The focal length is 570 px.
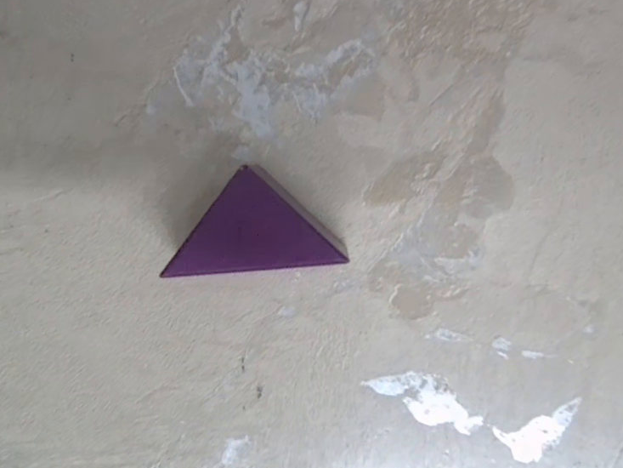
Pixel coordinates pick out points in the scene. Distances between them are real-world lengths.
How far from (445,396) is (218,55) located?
13.4 centimetres

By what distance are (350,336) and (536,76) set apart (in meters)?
0.102

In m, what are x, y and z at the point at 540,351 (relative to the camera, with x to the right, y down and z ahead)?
(0.079, 0.038, 0.198)

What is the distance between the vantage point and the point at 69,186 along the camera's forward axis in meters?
0.198

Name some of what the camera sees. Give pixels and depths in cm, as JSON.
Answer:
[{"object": "purple wedge", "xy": [255, 231], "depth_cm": 16.7}]

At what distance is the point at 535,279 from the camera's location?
0.642 feet

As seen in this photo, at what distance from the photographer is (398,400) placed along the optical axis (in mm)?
201

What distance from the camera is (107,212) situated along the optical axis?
0.652ft

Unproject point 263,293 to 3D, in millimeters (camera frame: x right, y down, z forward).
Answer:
(-17, 20, 199)

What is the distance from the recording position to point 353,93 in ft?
0.631

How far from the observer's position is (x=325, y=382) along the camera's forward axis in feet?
0.661

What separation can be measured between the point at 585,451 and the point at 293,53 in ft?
0.538

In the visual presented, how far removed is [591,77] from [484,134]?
3.8 cm

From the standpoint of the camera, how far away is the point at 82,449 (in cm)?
20.7

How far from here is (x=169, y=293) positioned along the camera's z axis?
0.658ft
